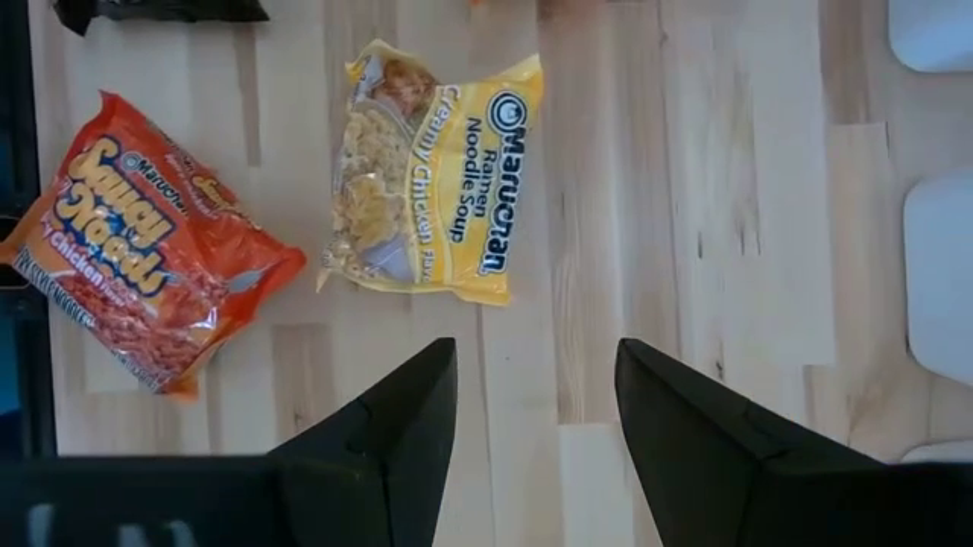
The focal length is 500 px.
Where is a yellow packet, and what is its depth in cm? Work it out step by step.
Location: (427, 183)
Edge pixels: (416, 291), (444, 85)
Span in pixels = √((444 - 416)² + (291 - 85)²) = 208 px
Actual span ≈ 11.3 cm
Depth = focal length · actual span / span in pixels = 500 · 11.3 / 208 = 27.2 cm
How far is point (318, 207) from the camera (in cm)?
31.0
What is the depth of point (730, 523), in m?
0.06
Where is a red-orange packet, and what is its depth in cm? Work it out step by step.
Location: (137, 243)
Edge pixels: (56, 177), (239, 328)
Span in pixels = √((239 - 56)² + (328 - 177)²) = 237 px
Actual span ≈ 12.8 cm
Depth = focal length · actual span / span in pixels = 500 · 12.8 / 237 = 27.0 cm
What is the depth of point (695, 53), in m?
0.31
